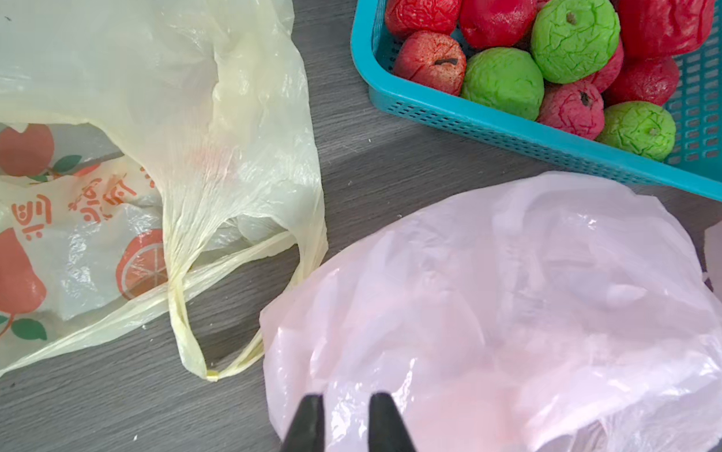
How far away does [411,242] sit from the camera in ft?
0.75

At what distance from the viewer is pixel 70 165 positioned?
28.4cm

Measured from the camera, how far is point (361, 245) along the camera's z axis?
0.23 metres

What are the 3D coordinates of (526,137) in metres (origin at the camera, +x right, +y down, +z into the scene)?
(0.113, -0.058, 0.272)

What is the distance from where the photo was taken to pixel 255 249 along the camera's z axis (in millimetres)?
304

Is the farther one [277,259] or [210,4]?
[277,259]

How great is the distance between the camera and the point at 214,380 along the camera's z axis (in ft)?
0.95

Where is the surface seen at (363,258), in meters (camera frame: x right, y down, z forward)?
(0.001, 0.017, 0.224)

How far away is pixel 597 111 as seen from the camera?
0.34m

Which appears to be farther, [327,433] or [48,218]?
[48,218]

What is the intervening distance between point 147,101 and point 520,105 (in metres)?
0.27

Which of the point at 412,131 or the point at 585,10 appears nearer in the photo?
the point at 585,10

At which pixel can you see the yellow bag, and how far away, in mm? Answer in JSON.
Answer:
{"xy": [45, 15], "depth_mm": 184}

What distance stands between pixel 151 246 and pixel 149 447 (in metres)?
0.14

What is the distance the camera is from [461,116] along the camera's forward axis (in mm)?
264

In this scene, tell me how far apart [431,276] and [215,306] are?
0.587 ft

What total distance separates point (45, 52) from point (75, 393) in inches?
8.81

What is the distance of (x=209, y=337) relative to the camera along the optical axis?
0.30 m
